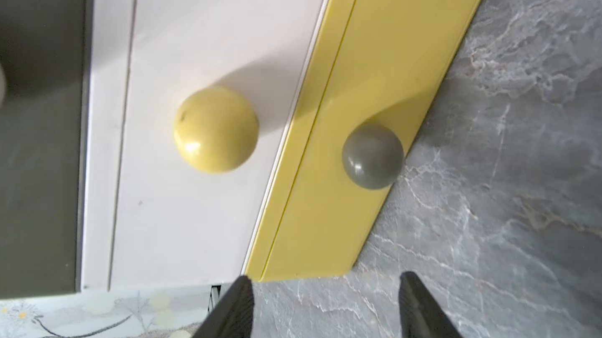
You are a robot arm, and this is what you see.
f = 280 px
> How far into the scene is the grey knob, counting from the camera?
12.2 centimeters
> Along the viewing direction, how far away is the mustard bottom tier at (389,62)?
12.5 centimeters
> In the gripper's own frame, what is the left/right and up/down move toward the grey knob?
2.2 centimeters right; 2.5 centimeters up
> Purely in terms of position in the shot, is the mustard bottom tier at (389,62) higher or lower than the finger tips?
higher
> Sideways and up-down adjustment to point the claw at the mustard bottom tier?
3.0 centimeters right; 5.8 centimeters up
